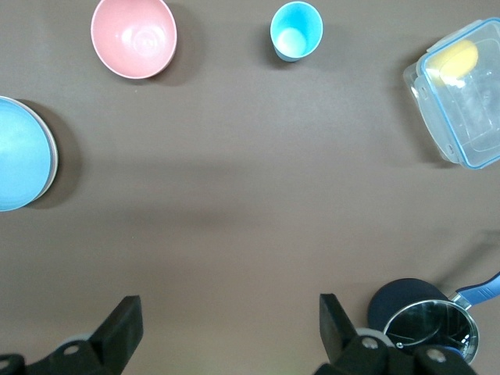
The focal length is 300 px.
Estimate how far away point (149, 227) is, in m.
0.590
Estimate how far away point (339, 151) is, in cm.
55.1
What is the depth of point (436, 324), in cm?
53.8
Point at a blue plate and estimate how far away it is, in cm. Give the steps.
Location: (14, 152)
Opposite edges: (29, 108), (29, 203)
Size in pixels = 203 - 108 = 95 px
Physical size: about 16.8 cm
Depth = focal length * physical size / size in pixels = 300 * 16.8 / 95 = 53.1 cm
